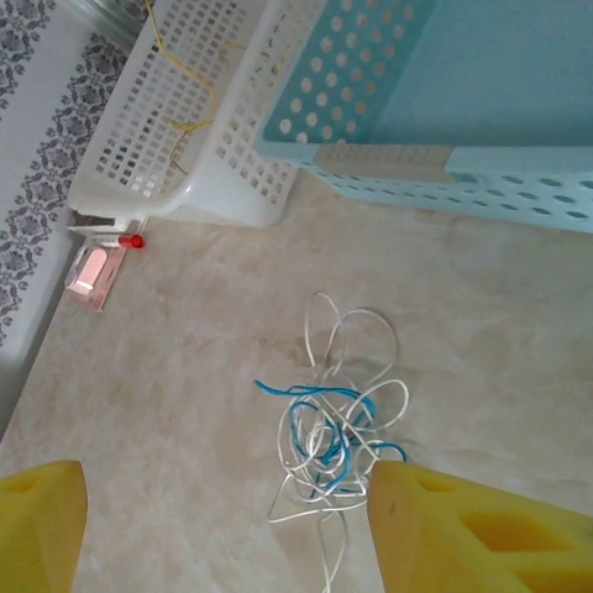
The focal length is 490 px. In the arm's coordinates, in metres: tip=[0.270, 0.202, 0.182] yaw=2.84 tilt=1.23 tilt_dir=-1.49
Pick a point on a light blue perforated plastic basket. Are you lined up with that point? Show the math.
Light blue perforated plastic basket: at (476, 108)
Spot straight below the gripper: (548, 559)
Offset right in the image ≈ 0.049 m (as if seen from straight overhead; perspective puts the point's pixel left of the landing spot)
Offset up in the image ≈ 0.235 m
Image right, in the arm's axes = (cos(yaw), sin(yaw)) = (cos(2.84), sin(2.84)) = (-0.955, 0.297)
Image up, in the arm's axes = (-sin(yaw), cos(yaw)) = (-0.297, -0.955)
Move = offset right × image right + offset up × image up = 0.049 × (-0.955, 0.297) + 0.235 × (-0.297, -0.955) = (-0.117, -0.210) m
New position = tip + move = (0.270, 0.202) + (-0.117, -0.210) = (0.153, -0.008) m
Distance to move = √((-0.117)² + (-0.210)²) = 0.240 m
Lined up (within 0.02 m)? 0.240 ≥ 0.02, so no
